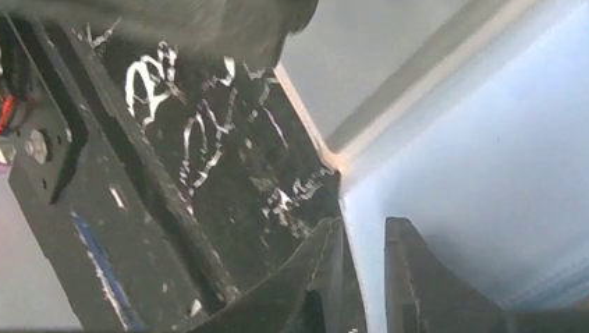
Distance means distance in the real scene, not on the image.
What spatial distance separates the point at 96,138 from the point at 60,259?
9.9 cm

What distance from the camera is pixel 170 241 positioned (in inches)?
11.64

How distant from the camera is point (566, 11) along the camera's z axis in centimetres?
12.3

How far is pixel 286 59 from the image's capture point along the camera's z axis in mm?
189

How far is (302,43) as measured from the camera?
0.183 m

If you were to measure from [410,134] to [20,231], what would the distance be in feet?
1.149

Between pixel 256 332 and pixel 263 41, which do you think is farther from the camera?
pixel 263 41

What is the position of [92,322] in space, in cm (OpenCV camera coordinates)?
(-11.6, 9.0, 36.9)

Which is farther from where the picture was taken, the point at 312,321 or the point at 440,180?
the point at 440,180

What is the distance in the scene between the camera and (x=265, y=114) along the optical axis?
0.729ft

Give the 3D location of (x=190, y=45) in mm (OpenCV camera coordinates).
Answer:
(-18, -22, 111)

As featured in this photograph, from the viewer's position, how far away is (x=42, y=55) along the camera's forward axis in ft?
1.157

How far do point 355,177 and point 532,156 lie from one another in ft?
0.190

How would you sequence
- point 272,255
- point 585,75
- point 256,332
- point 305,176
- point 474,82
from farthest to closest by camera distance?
point 272,255 → point 305,176 → point 474,82 → point 585,75 → point 256,332

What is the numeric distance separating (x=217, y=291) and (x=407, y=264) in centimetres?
18.3

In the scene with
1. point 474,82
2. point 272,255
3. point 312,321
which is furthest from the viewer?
point 272,255

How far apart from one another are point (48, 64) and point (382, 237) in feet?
0.838

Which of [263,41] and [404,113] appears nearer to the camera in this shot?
[263,41]

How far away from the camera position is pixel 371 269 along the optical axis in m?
0.165

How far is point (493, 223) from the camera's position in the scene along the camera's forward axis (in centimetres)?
13.9

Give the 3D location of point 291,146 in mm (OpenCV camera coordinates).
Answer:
(0, -7, 215)

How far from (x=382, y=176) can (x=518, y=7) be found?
59mm

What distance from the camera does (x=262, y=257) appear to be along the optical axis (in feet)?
0.790
